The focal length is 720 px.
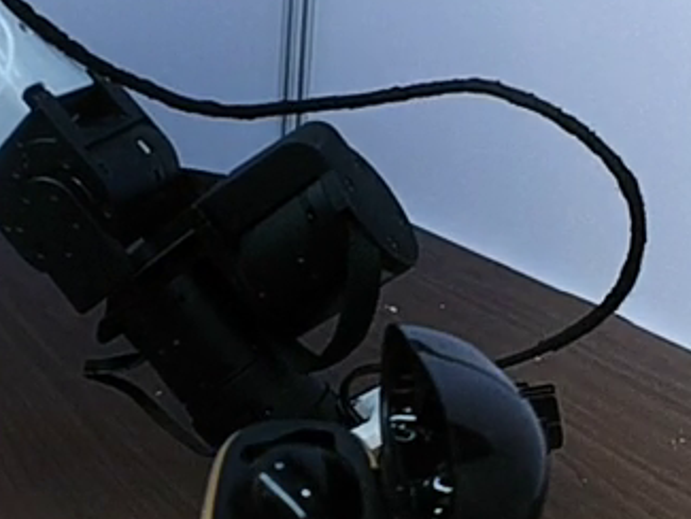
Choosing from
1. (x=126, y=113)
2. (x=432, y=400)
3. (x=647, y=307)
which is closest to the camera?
(x=432, y=400)

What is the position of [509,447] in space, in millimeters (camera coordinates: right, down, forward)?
(19, 22, 80)

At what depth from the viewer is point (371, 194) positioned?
0.917ft

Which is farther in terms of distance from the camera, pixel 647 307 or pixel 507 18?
pixel 507 18

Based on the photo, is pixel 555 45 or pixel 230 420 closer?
pixel 230 420

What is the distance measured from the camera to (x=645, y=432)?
49.4 centimetres

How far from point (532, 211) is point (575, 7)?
21.8 cm

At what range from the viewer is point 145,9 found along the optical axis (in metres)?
0.82

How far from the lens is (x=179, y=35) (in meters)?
0.86

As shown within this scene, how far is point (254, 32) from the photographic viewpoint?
938 millimetres

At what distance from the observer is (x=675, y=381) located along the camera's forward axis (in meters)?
0.56

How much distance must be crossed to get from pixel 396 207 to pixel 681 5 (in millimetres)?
453

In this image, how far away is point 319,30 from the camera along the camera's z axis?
3.132 feet

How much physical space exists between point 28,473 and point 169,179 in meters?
0.22

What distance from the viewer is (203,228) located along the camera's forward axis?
272 mm

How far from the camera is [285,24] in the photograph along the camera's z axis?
965mm

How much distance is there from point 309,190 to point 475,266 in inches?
20.36

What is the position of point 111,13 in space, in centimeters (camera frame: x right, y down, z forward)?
(-27.7, -29.1, 79.1)

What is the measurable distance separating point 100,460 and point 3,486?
0.06 metres

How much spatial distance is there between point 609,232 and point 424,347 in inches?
25.30

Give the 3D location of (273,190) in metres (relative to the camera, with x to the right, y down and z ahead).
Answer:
(-0.027, -0.026, 0.265)

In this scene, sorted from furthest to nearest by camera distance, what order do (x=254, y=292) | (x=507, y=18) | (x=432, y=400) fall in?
1. (x=507, y=18)
2. (x=254, y=292)
3. (x=432, y=400)

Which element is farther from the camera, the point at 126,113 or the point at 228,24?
the point at 228,24
